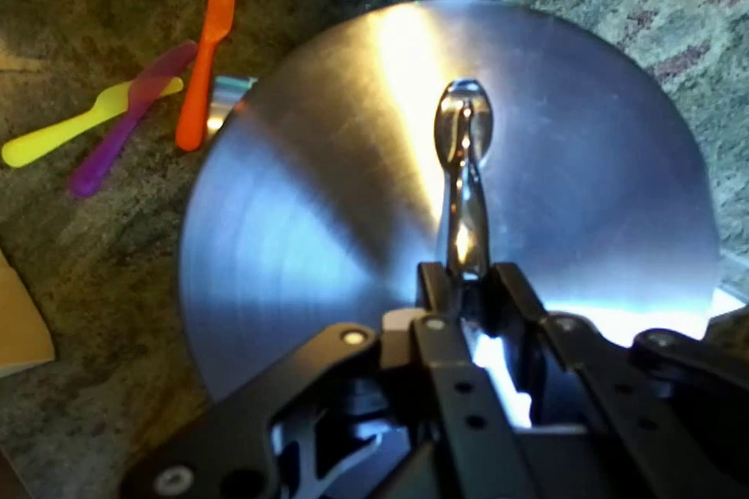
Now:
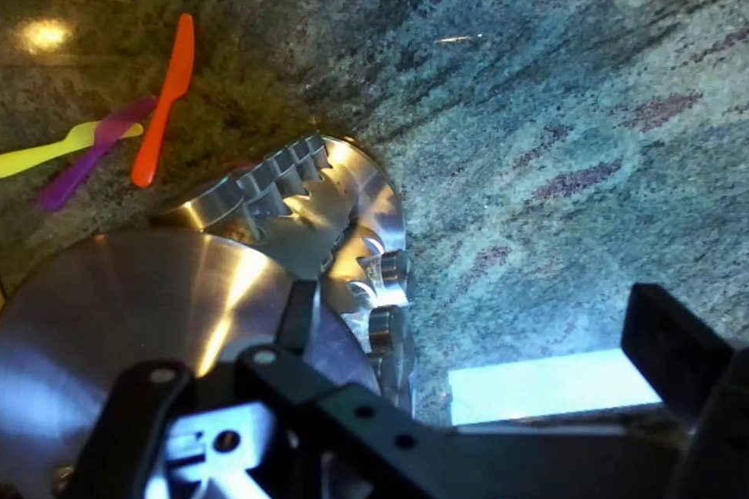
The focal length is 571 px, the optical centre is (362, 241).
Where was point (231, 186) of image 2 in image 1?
moved
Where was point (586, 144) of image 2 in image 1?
[672, 28]
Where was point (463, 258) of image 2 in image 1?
hidden
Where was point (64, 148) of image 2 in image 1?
[91, 119]
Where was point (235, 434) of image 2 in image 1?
moved
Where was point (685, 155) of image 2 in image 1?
out of view
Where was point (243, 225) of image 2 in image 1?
moved
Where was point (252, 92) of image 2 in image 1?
[306, 22]
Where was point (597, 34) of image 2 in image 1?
out of view
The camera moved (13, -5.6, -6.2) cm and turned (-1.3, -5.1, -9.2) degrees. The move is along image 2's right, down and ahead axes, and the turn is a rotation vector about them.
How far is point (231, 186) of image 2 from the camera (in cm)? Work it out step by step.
Match in image 1: it moved, so can't triangulate
Depth by eye ≈ 27.8 cm
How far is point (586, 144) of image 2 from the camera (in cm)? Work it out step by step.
Match in image 1: (672, 28)
Lens distortion: small
Corrected for the turn = (672, 28) rotated by (1.3, 5.1, 9.2) degrees = (778, 61)
Disparity in x = 778 − 586 = 192 px
Pixels from centre = 778 − 362 = 416 px
Depth = (focal length × move right − pixels from centre × move ahead) ÷ disparity = (571 × 13 − 416 × (-6.2)) ÷ 192 = (7423 − (-2579.2)) ÷ 192 = 10002.2 ÷ 192 = 52.1 cm
